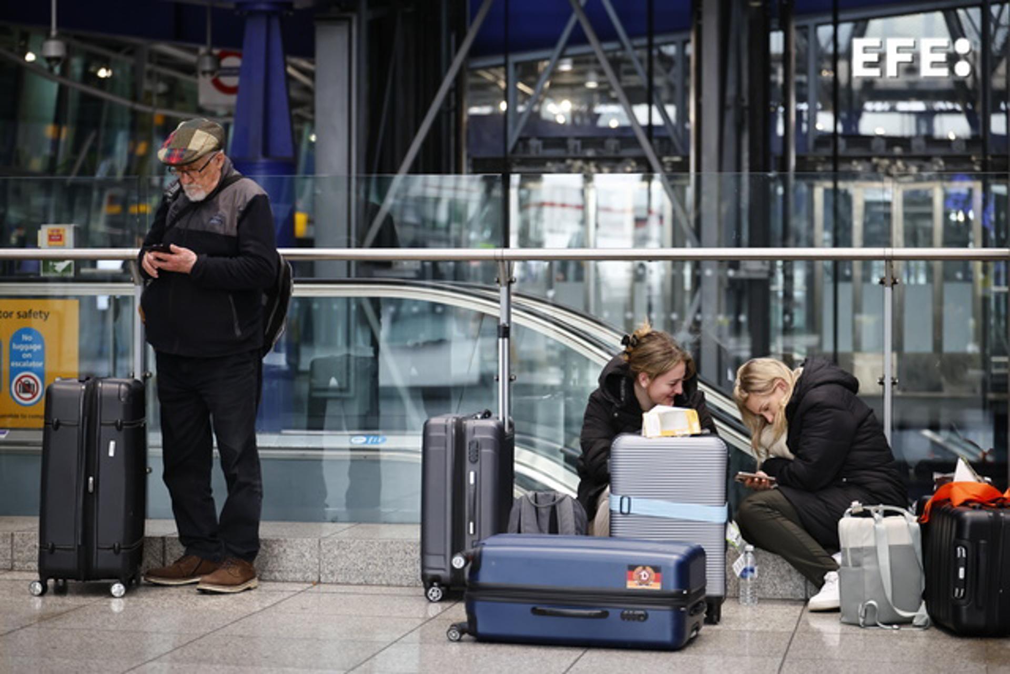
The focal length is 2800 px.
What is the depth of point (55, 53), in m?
27.927
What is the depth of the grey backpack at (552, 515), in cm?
1093.2
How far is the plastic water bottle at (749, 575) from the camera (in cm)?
1121.1
